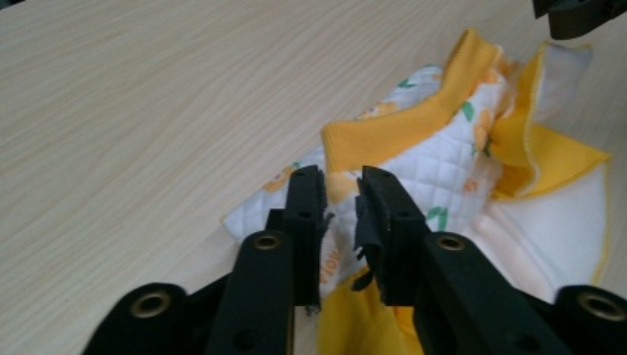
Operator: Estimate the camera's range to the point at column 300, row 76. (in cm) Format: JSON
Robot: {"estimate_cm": 26.9}
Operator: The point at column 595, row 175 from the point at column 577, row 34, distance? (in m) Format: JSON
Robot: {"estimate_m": 0.119}
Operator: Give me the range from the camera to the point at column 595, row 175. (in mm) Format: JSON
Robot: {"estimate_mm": 222}
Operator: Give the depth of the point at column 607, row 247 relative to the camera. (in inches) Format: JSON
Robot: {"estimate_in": 7.7}
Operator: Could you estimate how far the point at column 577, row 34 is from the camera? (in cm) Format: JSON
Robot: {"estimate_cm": 15.4}
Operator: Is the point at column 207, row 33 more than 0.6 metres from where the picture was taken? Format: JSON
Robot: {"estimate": false}
